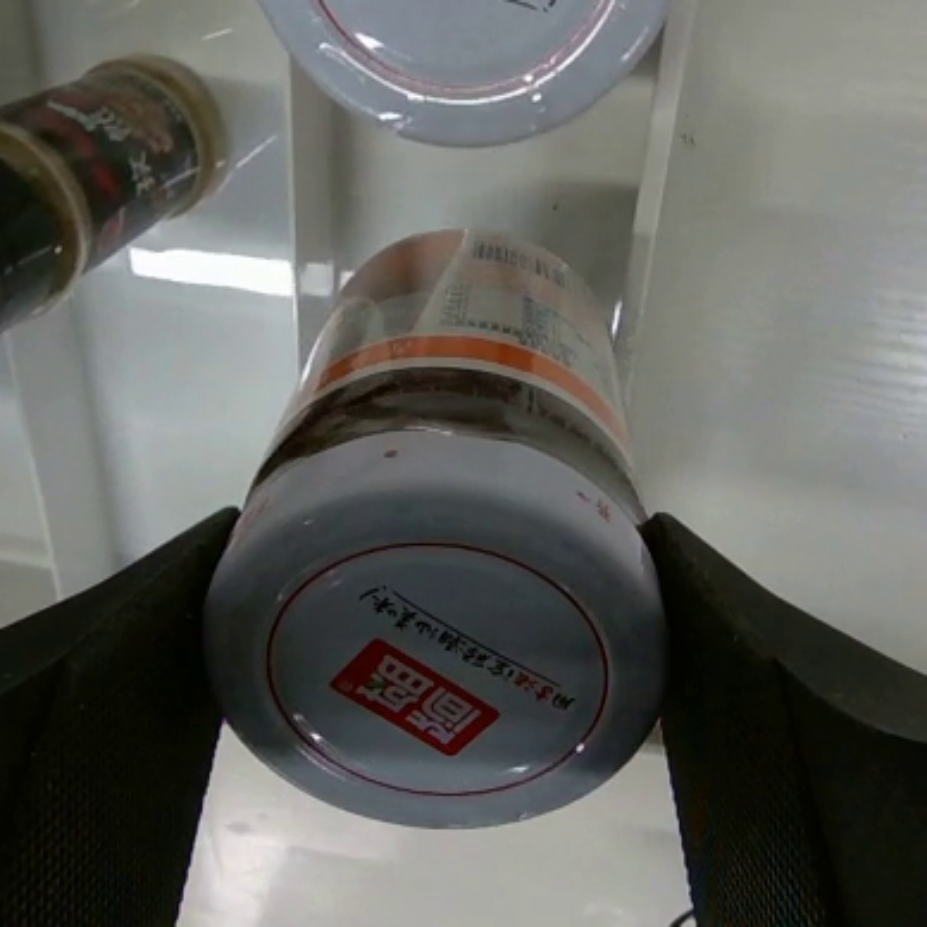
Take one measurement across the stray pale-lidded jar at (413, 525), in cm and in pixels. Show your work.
Physical span ≈ 9.5 cm
Opposite edges: (365, 265), (470, 825)
Apparent span = √((470 - 365)² + (825 - 265)²) = 570 px
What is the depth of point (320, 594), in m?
0.11
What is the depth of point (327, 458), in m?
0.11
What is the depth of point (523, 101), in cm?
13.1
